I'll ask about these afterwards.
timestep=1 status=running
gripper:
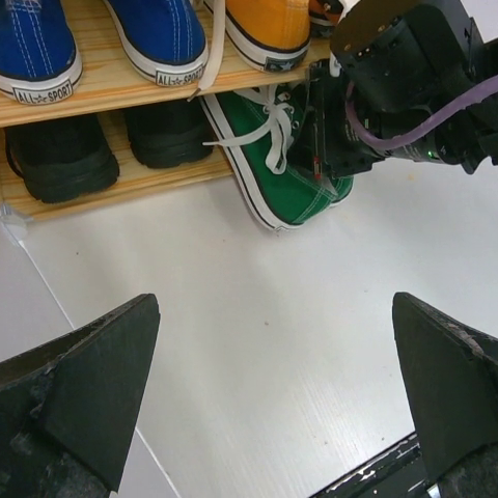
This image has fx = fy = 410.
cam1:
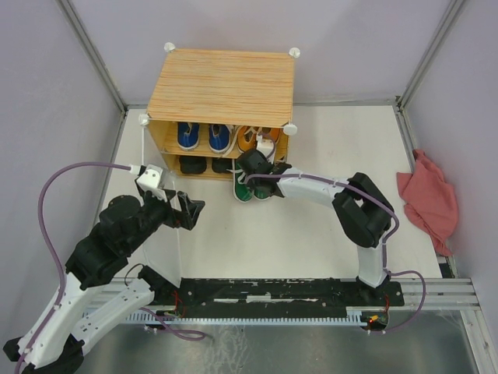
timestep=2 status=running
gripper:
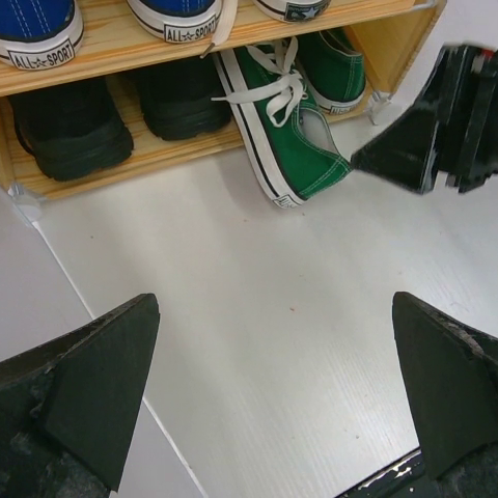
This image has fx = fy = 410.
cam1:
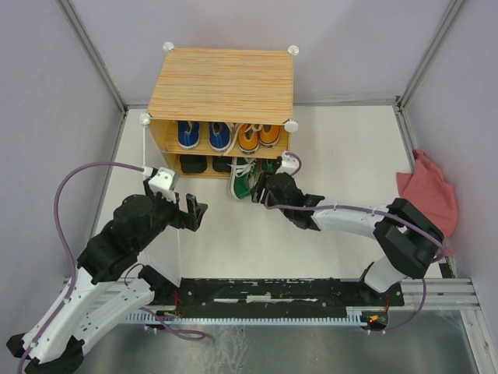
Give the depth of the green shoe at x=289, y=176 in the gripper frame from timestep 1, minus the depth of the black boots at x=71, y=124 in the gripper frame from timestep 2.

6.9 centimeters

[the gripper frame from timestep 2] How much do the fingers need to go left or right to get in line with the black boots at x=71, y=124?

left 17.5 centimeters

